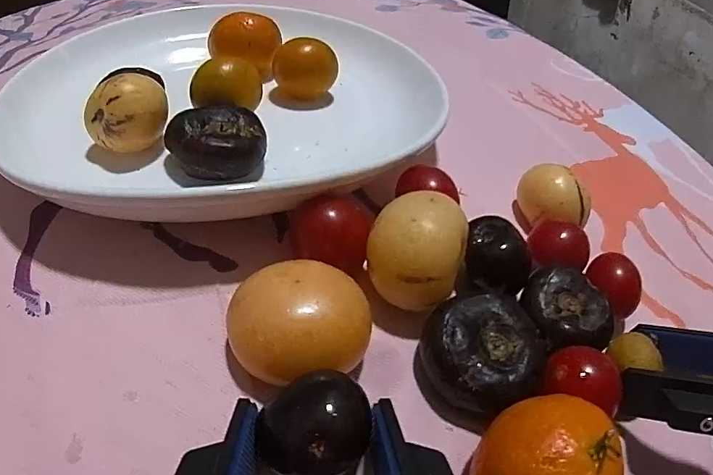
Looking at the white plate seen at column 385, row 112, would the large orange-yellow fruit seen at column 551, row 455 have to come closer to the camera or go farther from it to end up there? Return JSON. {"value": "farther"}
Would the large orange-yellow fruit seen at column 551, row 455 have to shift to the right or to the left to be centred horizontally in the shot? Return JSON. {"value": "left"}
in this photo, which way does the large orange-yellow fruit seen at column 551, row 455 have to slide to end up at the dark chestnut-coloured fruit seen at column 313, row 433: right or left? Return JSON. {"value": "left"}
Would the robot find the dark chestnut-coloured fruit seen at column 313, row 433 too wide for its fingers, which open to 2 centimetres? Return JSON. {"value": true}
From the white plate seen at column 385, row 112, which vertical direction in the image leads to the large orange-yellow fruit seen at column 551, row 455? Say up or down. Return JSON. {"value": "down"}
Using the white plate seen at column 385, row 112 as the baseline, is the dark chestnut-coloured fruit seen at column 313, row 433 closer to the camera or farther from it? Return JSON. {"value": "closer"}
Which way along the image's horizontal axis does the white plate seen at column 385, row 112 need to go to meet the large orange-yellow fruit seen at column 551, row 455? Reply with left or right. Return JSON. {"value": "right"}
